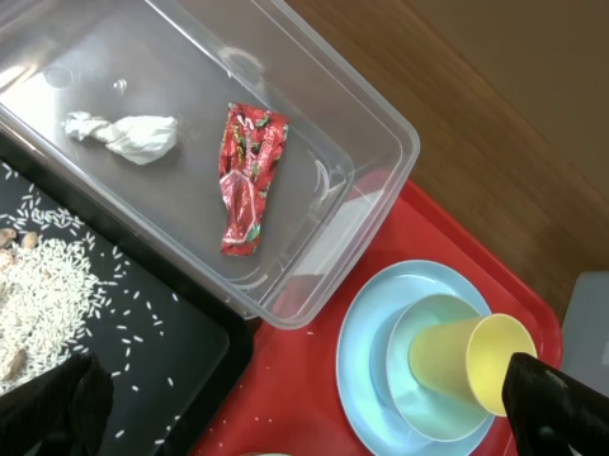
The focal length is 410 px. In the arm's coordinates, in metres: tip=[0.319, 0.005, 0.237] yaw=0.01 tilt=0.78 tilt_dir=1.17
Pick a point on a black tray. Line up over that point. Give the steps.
Black tray: at (201, 352)
Where the gripper would land: (186, 342)
Gap right in the picture ≈ 0.012 m
Gap up in the picture ≈ -0.008 m
Picture right, in the arm's axes = (cos(yaw), sin(yaw)) = (cos(0.01), sin(0.01)) = (1.000, 0.010)
Picture up, in the arm's axes = (-sin(yaw), cos(yaw)) = (-0.010, 1.000)
Move = gap right × picture right + gap up × picture up = 0.012 × (1.000, 0.010) + (-0.008) × (-0.010, 1.000) = (0.012, -0.008) m
Goal = tip + move = (0.319, 0.005) + (0.012, -0.008) = (0.331, -0.003) m
Length of the move = √(0.012² + (-0.008)²) = 0.014 m
Already lined up (within 0.02 m)? 0.014 < 0.02, so yes
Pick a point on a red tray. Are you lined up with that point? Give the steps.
Red tray: at (279, 417)
Where the gripper would land: (186, 342)
Gap right in the picture ≈ 0.078 m
Gap up in the picture ≈ -0.059 m
Picture right, in the arm's axes = (cos(yaw), sin(yaw)) = (cos(0.01), sin(0.01)) = (1.000, 0.010)
Picture up, in the arm's axes = (-sin(yaw), cos(yaw)) = (-0.010, 1.000)
Move = gap right × picture right + gap up × picture up = 0.078 × (1.000, 0.010) + (-0.059) × (-0.010, 1.000) = (0.079, -0.058) m
Goal = tip + move = (0.319, 0.005) + (0.079, -0.058) = (0.398, -0.053) m
Length of the move = √(0.079² + (-0.058)²) = 0.098 m
Lined up (within 0.02 m)? 0.098 ≥ 0.02, so no
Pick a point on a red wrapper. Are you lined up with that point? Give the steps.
Red wrapper: at (254, 137)
Where the gripper would land: (186, 342)
Gap right in the picture ≈ 0.042 m
Gap up in the picture ≈ 0.173 m
Picture right, in the arm's axes = (cos(yaw), sin(yaw)) = (cos(0.01), sin(0.01)) = (1.000, 0.010)
Picture up, in the arm's axes = (-sin(yaw), cos(yaw)) = (-0.010, 1.000)
Move = gap right × picture right + gap up × picture up = 0.042 × (1.000, 0.010) + 0.173 × (-0.010, 1.000) = (0.040, 0.173) m
Goal = tip + move = (0.319, 0.005) + (0.040, 0.173) = (0.359, 0.178) m
Length of the move = √(0.040² + 0.173²) = 0.178 m
Lined up (within 0.02 m)? 0.178 ≥ 0.02, so no
